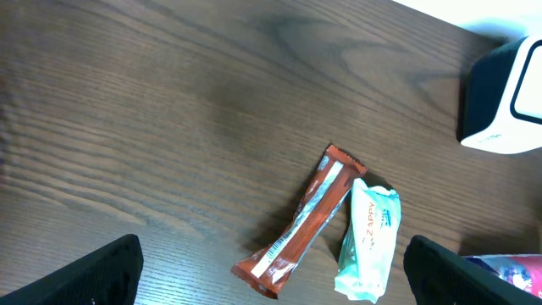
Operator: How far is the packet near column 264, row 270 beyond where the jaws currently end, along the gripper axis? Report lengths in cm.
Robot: 11 centimetres.
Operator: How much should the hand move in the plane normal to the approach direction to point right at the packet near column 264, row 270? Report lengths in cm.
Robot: Left: 1 centimetre, down: 14 centimetres.
